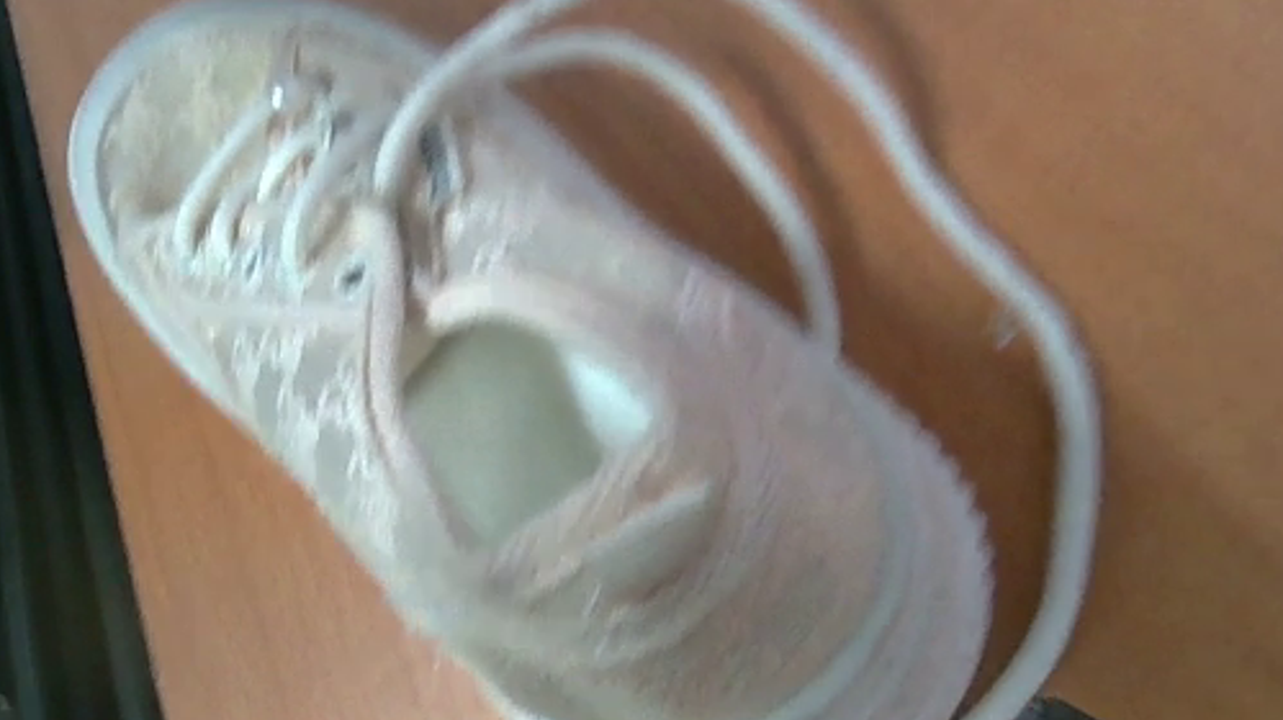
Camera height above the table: 18.6 centimeters
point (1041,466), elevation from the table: 0.0 centimeters
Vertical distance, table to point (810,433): 5.7 centimeters
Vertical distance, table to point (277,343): 6.3 centimeters
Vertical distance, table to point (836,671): 4.6 centimeters
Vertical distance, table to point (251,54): 5.9 centimeters
